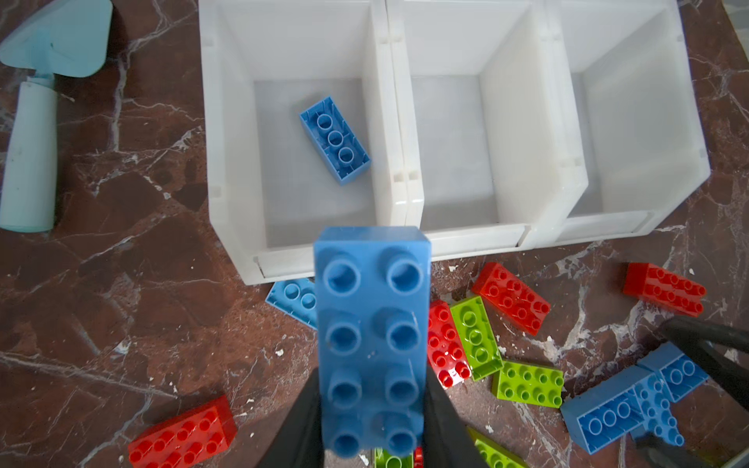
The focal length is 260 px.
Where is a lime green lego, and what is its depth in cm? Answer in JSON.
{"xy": [497, 452], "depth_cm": 22.4}
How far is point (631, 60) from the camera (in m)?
0.240
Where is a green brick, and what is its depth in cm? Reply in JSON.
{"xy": [469, 312], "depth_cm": 23.7}
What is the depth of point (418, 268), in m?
0.068
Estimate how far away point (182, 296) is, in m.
0.221
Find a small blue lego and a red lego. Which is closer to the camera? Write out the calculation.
Small blue lego: pixel (373, 265), depth ~ 6.9 cm
Red lego: pixel (654, 285), depth ~ 25.4 cm
Compare the depths: 6.9 < 25.4
Closer: small blue lego
